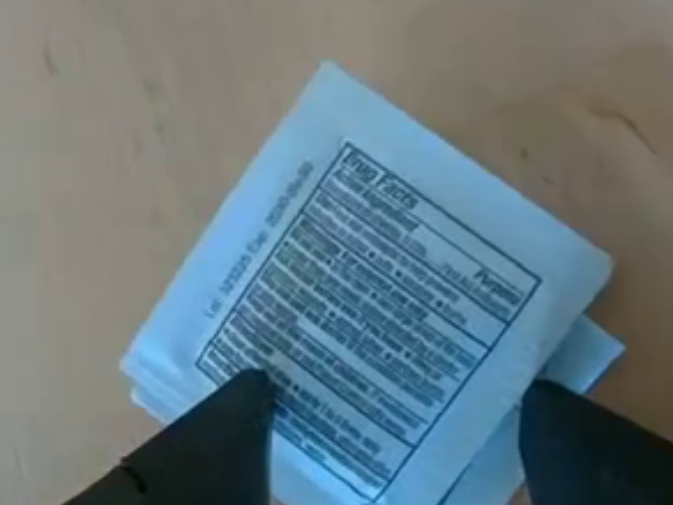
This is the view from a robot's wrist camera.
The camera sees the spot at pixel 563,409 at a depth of 94 mm.
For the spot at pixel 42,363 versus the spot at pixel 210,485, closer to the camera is the spot at pixel 210,485.
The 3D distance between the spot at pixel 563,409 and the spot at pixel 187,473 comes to 48 mm.
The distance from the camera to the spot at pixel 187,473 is 74 mm.
